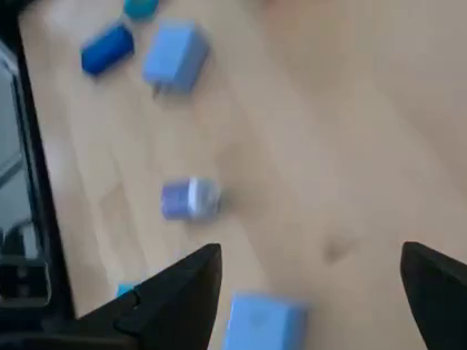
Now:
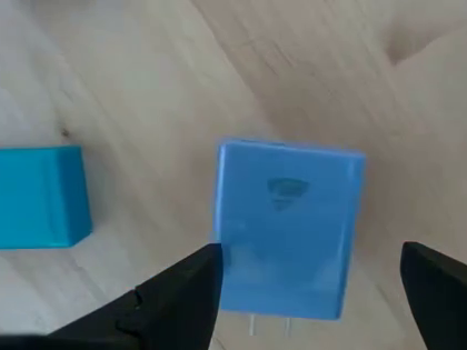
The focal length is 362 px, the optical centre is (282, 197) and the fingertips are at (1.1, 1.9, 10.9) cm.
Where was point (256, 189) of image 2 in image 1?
[245, 319]
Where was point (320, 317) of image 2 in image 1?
out of view
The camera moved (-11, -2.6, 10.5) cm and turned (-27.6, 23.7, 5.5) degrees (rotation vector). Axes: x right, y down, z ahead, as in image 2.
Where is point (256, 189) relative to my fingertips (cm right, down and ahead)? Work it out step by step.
Match in image 1: (245, 319)
Lens distortion: small
With the camera's turn undone = (245, 319) rotated by (27.6, -23.7, -5.5) degrees = (85, 153)
Disparity in x = 85 − 256 = -171 px
Pixels from centre = 85 − 282 = -197 px
Depth = (focal length × move right − pixels from centre × move ahead) ÷ disparity = (362 × (-11) − (-197) × 10.5) ÷ (-171) = (-3982 − (-2068.5)) ÷ (-171) = -1913.5 ÷ (-171) = 11.2 cm
Right of the camera = (x − centre x) × depth ÷ focal length = (256 − 282) × 11.2 ÷ 362 = -0.8 cm
Down from the camera = (y − centre y) × depth ÷ focal length = (189 − 197) × 11.2 ÷ 362 = -0.2 cm
From the fingertips = (right, down, depth) − fingertips = (-0.8, -0.2, 11.2) − (1.1, 1.9, 10.9) = (-1.9, -2.1, 0.3) cm
Is that point where the fingertips would close? no
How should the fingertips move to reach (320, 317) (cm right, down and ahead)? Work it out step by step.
Match in image 1: out of view, so can't triangulate
Depth by eye ≈ 11.2 cm
Right of the camera = (x − centre x) × depth ÷ focal length = (320 − 282) × 11.2 ÷ 362 = 1.2 cm
Down from the camera = (y − centre y) × depth ÷ focal length = (317 − 197) × 11.2 ÷ 362 = 3.7 cm
From the fingertips = (right, down, depth) − fingertips = (1.2, 3.7, 11.2) − (1.1, 1.9, 10.9) = (0.1, 1.8, 0.3) cm
Is that point where the fingertips would close? no
